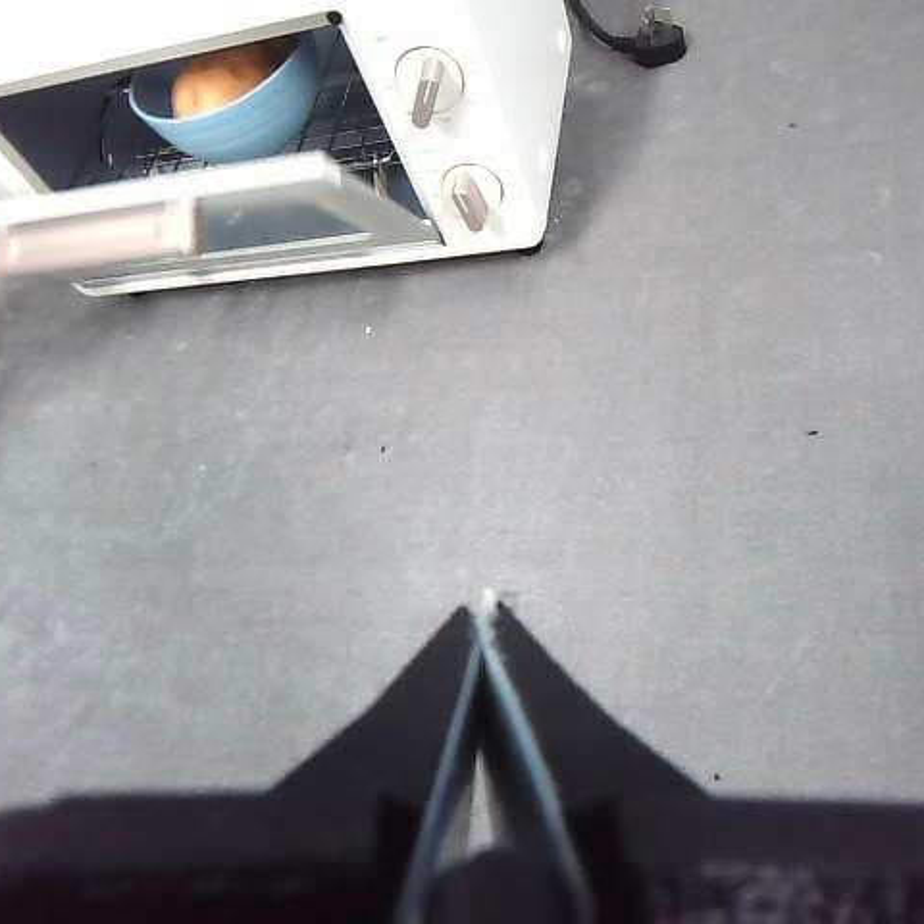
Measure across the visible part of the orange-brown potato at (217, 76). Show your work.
Physical size: about 7.2 cm
Edge pixels: (172, 93), (287, 52)
Size in the image = sqrt((287 - 172)^2 + (93 - 52)^2) = 122 px
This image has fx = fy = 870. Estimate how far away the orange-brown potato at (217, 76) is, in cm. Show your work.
Depth = focal length * physical size / size in the image = 870 * 7.2 / 122 = 51.3 cm
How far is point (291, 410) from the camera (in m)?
0.573
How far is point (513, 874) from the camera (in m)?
0.099
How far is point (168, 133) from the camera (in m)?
0.518
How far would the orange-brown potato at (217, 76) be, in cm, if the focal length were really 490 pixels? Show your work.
Depth = focal length * physical size / size in the image = 490 * 7.2 / 122 = 28.9 cm
